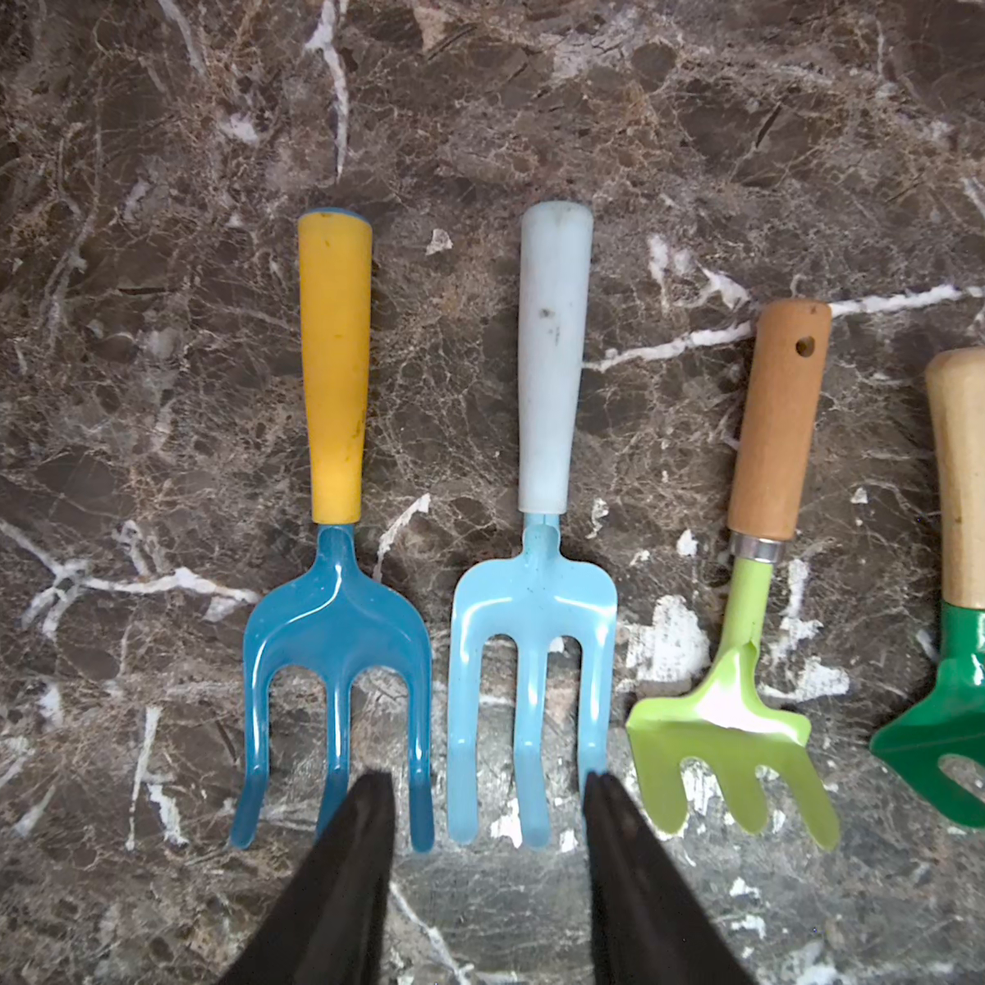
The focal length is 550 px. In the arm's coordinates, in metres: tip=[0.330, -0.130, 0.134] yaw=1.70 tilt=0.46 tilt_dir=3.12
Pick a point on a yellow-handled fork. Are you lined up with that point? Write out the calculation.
Yellow-handled fork: pixel (334, 596)
Spot straight below the gripper: (465, 631)
Offset right in the image ≈ -0.049 m
Offset up in the image ≈ 0.013 m
Image right, in the arm's axes = (cos(yaw), sin(yaw)) = (cos(1.70), sin(1.70)) = (-0.129, 0.992)
Image up, in the arm's axes = (-sin(yaw), cos(yaw)) = (-0.992, -0.129)
Move = offset right × image right + offset up × image up = -0.049 × (-0.129, 0.992) + 0.013 × (-0.992, -0.129) = (-0.007, -0.050) m
New position = tip + move = (0.330, -0.130) + (-0.007, -0.050) = (0.323, -0.180) m
Distance to move = √((-0.007)² + (-0.050)²) = 0.050 m
Lined up (within 0.02 m)? 0.050 ≥ 0.02, so no
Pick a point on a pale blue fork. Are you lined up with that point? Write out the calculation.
Pale blue fork: pixel (533, 596)
Spot straight below the gripper: (465, 631)
Offset right in the image ≈ 0.026 m
Offset up in the image ≈ 0.012 m
Image right, in the arm's axes = (cos(yaw), sin(yaw)) = (cos(1.70), sin(1.70)) = (-0.129, 0.992)
Image up, in the arm's axes = (-sin(yaw), cos(yaw)) = (-0.992, -0.129)
Move = offset right × image right + offset up × image up = 0.026 × (-0.129, 0.992) + 0.012 × (-0.992, -0.129) = (-0.015, 0.024) m
New position = tip + move = (0.330, -0.130) + (-0.015, 0.024) = (0.315, -0.106) m
Distance to move = √((-0.015)² + 0.024²) = 0.028 m
Lined up (within 0.02 m)? 0.028 ≥ 0.02, so no
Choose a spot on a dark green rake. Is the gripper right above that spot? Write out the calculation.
Dark green rake: pixel (970, 716)
Spot straight below the gripper: (465, 631)
Offset right in the image ≈ 0.199 m
Offset up in the image ≈ -0.036 m
Image right, in the arm's axes = (cos(yaw), sin(yaw)) = (cos(1.70), sin(1.70)) = (-0.129, 0.992)
Image up, in the arm's axes = (-sin(yaw), cos(yaw)) = (-0.992, -0.129)
Move = offset right × image right + offset up × image up = 0.199 × (-0.129, 0.992) + (-0.036) × (-0.992, -0.129) = (0.010, 0.202) m
New position = tip + move = (0.330, -0.130) + (0.010, 0.202) = (0.340, 0.072) m
Distance to move = √(0.010² + 0.202²) = 0.202 m
Lined up (within 0.02 m)? 0.202 ≥ 0.02, so no
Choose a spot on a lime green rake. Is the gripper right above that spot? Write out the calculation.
Lime green rake: pixel (741, 725)
Spot straight below the gripper: (465, 631)
Offset right in the image ≈ 0.109 m
Offset up in the image ≈ -0.038 m
Image right, in the arm's axes = (cos(yaw), sin(yaw)) = (cos(1.70), sin(1.70)) = (-0.129, 0.992)
Image up, in the arm's axes = (-sin(yaw), cos(yaw)) = (-0.992, -0.129)
Move = offset right × image right + offset up × image up = 0.109 × (-0.129, 0.992) + (-0.038) × (-0.992, -0.129) = (0.024, 0.113) m
New position = tip + move = (0.330, -0.130) + (0.024, 0.113) = (0.354, -0.017) m
Distance to move = √(0.024² + 0.113²) = 0.116 m
Lined up (within 0.02 m)? 0.116 ≥ 0.02, so no
